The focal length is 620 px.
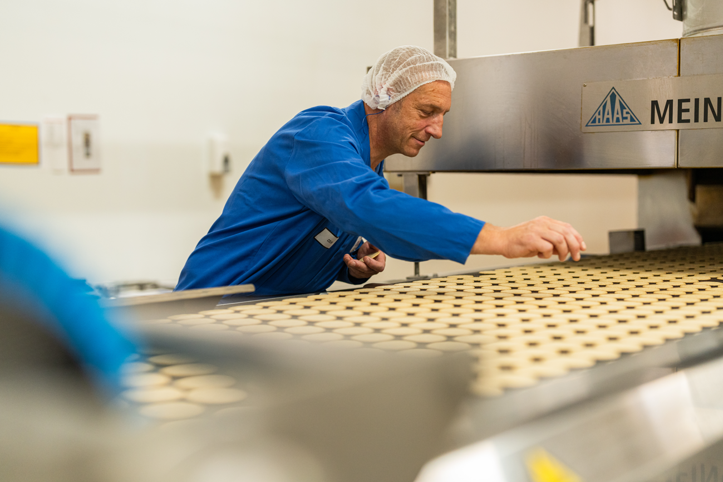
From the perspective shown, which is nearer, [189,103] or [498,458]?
[498,458]

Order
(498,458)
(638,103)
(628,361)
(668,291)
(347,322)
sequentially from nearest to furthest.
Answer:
(498,458)
(628,361)
(347,322)
(668,291)
(638,103)

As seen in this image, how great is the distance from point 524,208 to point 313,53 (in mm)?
2256

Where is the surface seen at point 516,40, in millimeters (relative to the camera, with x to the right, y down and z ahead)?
(1142, -1475, 4594)

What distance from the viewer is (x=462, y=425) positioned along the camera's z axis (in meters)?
0.55

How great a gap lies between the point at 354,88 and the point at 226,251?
2.25m

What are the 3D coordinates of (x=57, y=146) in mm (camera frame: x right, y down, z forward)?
(-1253, -387, 2561)

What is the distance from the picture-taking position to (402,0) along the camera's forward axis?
385cm

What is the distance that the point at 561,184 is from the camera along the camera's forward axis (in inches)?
208

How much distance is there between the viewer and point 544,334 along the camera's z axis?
0.84 metres

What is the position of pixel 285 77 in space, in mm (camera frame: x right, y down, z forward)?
(-404, -865, 3301)

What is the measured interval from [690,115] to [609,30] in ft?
14.3

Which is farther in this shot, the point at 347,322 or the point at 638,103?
the point at 638,103

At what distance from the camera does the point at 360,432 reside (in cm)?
54

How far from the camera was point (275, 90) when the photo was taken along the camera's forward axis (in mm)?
3266

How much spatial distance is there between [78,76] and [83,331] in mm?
2283

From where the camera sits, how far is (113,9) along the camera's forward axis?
267 cm

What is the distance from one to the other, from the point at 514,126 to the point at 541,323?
3.22ft

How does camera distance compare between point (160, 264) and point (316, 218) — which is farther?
point (160, 264)

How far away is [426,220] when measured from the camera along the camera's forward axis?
1.17 metres

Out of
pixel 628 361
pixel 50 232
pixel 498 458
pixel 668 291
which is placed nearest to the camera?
pixel 498 458

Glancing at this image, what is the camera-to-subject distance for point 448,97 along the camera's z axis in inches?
66.4

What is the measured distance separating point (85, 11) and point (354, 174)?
1923 millimetres
